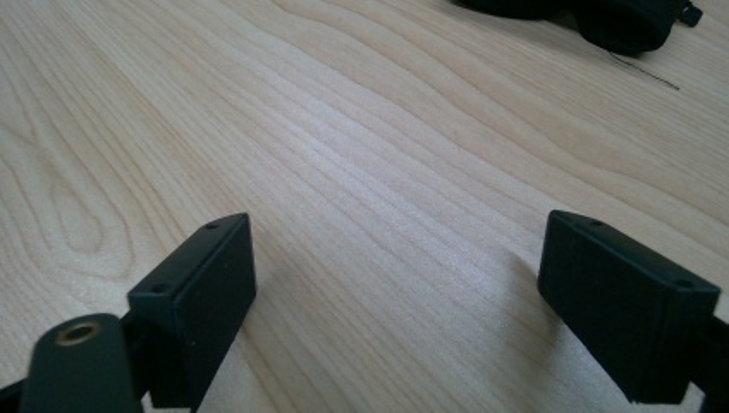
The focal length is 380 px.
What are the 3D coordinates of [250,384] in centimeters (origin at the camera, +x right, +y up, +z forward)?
(-2.8, -4.4, 9.1)

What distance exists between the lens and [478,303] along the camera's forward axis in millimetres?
101

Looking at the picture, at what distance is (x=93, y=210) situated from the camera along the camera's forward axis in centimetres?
11.4

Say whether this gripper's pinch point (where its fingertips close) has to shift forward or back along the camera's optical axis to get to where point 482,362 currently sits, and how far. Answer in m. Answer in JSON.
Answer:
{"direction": "back", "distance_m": 0.019}

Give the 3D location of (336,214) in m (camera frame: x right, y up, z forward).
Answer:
(-0.008, -0.002, 0.114)

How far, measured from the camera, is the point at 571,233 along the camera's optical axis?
7.8 cm

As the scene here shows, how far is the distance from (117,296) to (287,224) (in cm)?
5.0

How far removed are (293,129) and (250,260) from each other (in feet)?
0.194

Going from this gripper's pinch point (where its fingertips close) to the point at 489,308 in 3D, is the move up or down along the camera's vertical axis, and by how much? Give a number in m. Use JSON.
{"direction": "down", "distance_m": 0.021}

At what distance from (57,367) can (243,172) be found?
0.082m

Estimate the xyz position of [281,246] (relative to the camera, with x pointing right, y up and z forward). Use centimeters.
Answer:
(-2.4, -1.2, 10.9)

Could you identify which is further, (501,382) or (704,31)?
(704,31)

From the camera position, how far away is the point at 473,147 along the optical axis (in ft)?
0.415

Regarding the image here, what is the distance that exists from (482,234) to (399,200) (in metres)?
0.027

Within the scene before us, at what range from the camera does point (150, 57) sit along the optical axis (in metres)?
0.148

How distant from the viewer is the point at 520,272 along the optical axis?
0.105m

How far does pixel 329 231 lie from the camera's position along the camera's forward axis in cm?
11.1

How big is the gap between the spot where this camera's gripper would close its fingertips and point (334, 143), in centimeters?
3.6

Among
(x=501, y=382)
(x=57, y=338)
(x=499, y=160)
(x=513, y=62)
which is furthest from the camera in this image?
(x=513, y=62)

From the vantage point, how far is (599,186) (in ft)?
0.389

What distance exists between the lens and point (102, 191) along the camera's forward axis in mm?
117

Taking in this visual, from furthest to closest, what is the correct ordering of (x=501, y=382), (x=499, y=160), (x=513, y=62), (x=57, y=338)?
(x=513, y=62), (x=499, y=160), (x=501, y=382), (x=57, y=338)

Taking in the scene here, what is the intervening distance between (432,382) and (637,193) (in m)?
0.088

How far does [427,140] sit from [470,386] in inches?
3.00

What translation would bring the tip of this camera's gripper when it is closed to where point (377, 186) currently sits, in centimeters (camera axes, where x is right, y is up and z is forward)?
(-0.5, 1.3, 0.6)

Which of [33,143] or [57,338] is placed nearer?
[57,338]

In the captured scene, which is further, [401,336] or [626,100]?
[626,100]
